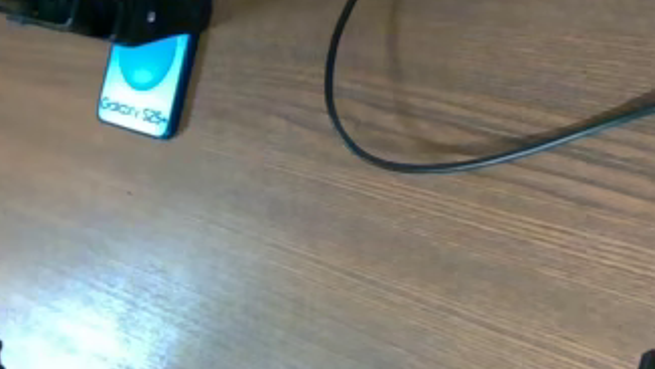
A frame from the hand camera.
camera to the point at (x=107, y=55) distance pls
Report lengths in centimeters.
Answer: About 46.8 cm.
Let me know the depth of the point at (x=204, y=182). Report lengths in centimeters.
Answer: About 41.3 cm.
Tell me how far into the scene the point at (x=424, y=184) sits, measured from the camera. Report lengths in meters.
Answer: About 0.337 m.
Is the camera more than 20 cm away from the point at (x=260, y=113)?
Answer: Yes.
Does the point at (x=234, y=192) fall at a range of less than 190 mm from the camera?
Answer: No.
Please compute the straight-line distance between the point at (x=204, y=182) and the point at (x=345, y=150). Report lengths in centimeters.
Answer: About 10.3 cm.
